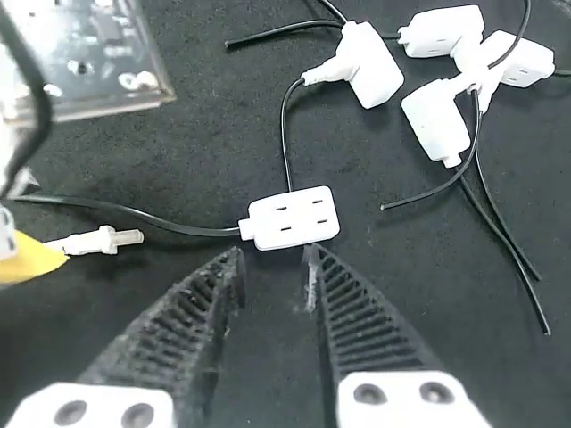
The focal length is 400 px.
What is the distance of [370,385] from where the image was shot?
0.266 ft

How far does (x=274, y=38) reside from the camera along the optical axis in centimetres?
28.8

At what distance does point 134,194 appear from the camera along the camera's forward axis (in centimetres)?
24.4

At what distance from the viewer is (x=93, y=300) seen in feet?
0.743

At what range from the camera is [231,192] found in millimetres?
256

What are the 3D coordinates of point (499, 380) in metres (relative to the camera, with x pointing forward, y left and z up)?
(0.259, -0.139, -0.110)

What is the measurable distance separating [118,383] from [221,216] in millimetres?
174

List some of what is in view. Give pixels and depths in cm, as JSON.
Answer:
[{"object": "socket block", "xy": [290, 217], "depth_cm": 23.5}]

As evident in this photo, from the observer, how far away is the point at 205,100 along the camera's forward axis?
267 millimetres

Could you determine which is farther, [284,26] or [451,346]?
[284,26]

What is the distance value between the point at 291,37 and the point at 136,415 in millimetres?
274

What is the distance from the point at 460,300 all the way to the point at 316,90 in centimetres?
17.1

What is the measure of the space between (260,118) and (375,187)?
3.55 inches

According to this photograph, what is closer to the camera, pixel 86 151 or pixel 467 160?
pixel 86 151

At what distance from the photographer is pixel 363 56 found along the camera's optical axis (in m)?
0.267

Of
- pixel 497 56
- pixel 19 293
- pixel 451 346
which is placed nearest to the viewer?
pixel 19 293

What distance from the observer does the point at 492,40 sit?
0.955 feet

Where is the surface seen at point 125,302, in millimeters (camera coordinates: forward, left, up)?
(229, 87, -53)
